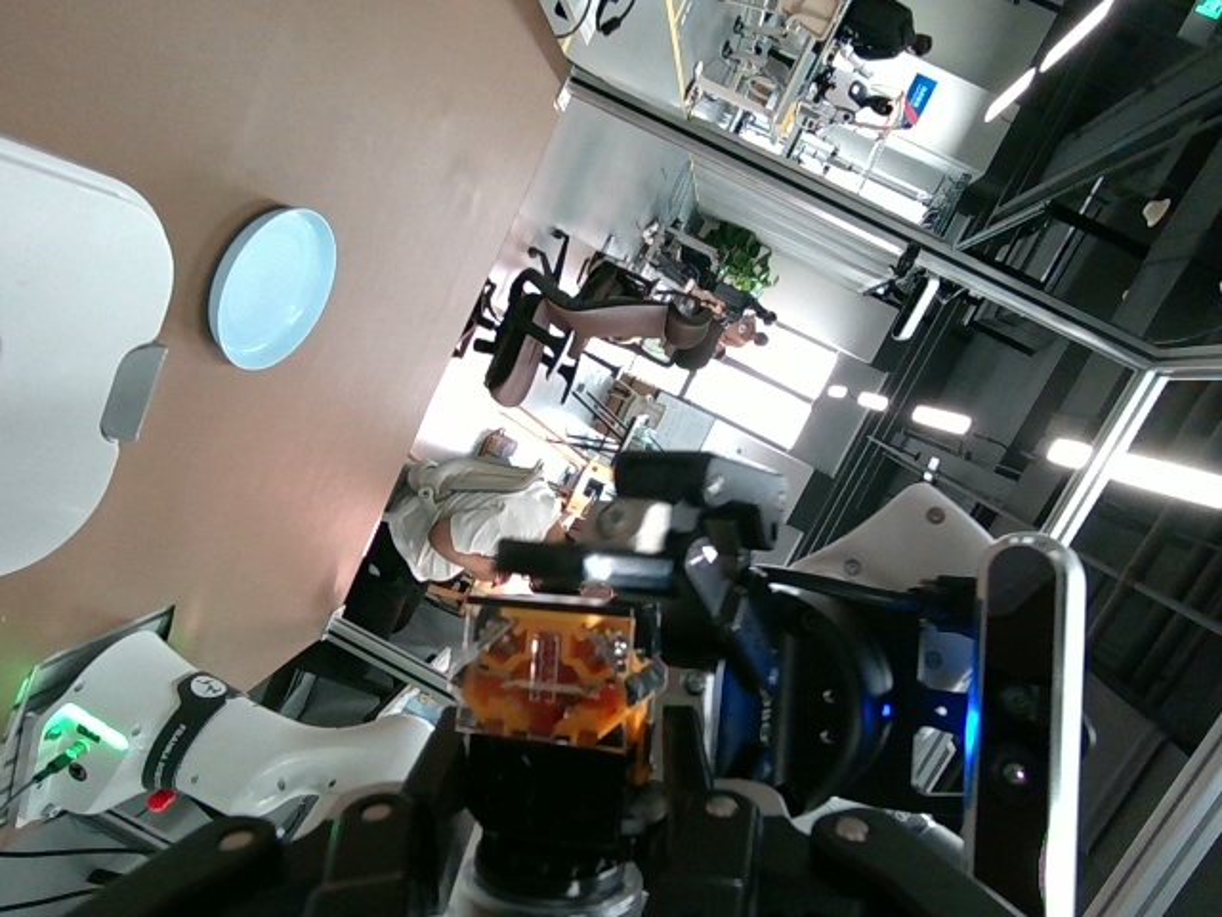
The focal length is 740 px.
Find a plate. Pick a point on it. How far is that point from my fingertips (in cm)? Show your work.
Where the fingertips would meet: at (570, 746), depth ≈ 16.4 cm
Plate: at (273, 277), depth ≈ 78.3 cm
Ahead = object depth - fingertip depth = 78.3 - 16.4 = 61.9 cm
Right of the fingertips ≈ -35.5 cm
Down from the fingertips ≈ -26.3 cm
Straight-line distance = sqrt(ahead^2 + right^2 + down^2) = sqrt(61.9^2 + (-35.5)^2 + (-26.3)^2) = 76.0 cm
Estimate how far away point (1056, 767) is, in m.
0.166
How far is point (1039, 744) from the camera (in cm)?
16.9
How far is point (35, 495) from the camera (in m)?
0.418
